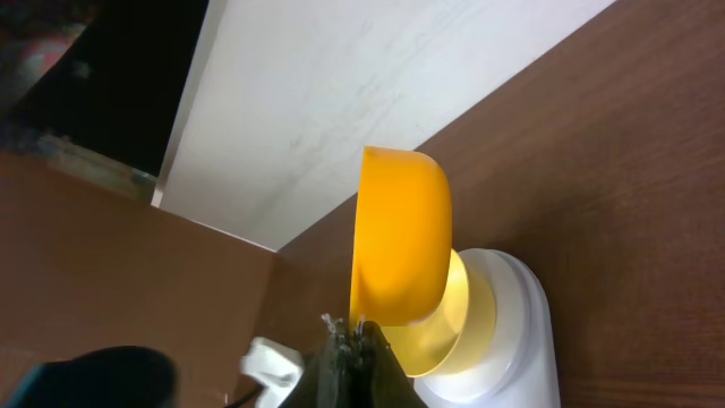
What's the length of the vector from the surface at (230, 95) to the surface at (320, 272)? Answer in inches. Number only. 15.3
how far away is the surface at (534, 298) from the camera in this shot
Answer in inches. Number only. 12.1
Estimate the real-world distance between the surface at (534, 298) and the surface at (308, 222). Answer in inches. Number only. 27.5
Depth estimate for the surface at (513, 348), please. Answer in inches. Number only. 11.4
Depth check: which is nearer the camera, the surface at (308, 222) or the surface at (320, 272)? surface at (320, 272)
